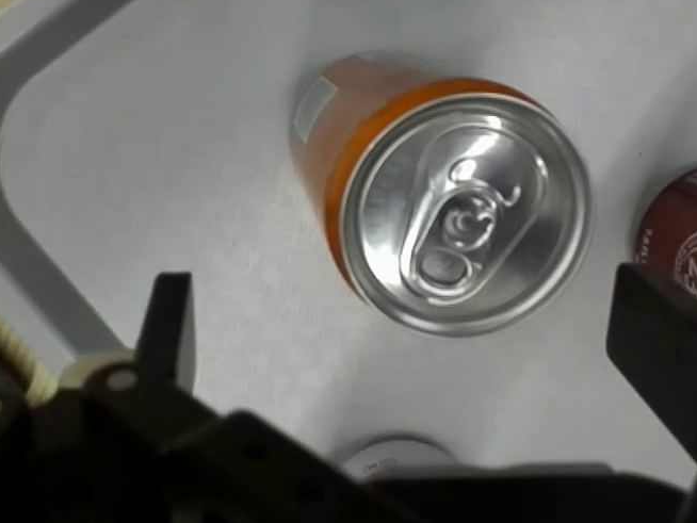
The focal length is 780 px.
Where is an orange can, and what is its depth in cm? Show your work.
Position in the image: (441, 168)
Endpoints: (408, 324), (463, 77)
Apparent size = √((463 - 408)² + (324 - 77)²) = 253 px
Physical size ≈ 5.5 cm
Distance = focal length × physical size / apparent size = 780 × 5.5 / 253 = 17.0 cm
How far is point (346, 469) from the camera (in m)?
0.286
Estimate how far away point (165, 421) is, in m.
0.101
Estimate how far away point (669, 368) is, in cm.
13.9
